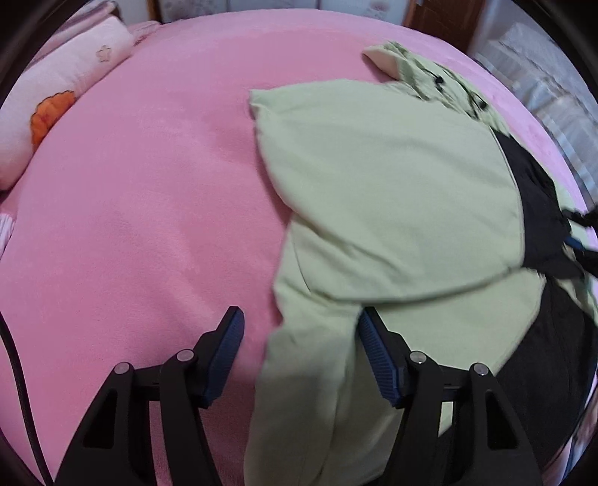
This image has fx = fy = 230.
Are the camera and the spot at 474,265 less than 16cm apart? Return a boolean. True
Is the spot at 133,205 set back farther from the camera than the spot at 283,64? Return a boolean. False
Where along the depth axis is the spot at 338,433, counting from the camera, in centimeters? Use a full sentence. Measured from the camera, the spot at 338,433 is 8.7cm away.
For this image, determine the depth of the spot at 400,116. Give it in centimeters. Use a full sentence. From the lens, the spot at 400,116 is about 16.6cm away.
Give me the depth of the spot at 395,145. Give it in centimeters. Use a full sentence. The depth at the spot at 395,145 is 14.7cm.
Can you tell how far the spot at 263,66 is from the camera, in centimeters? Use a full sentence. From where the picture was taken, the spot at 263,66 is about 23.6cm away.
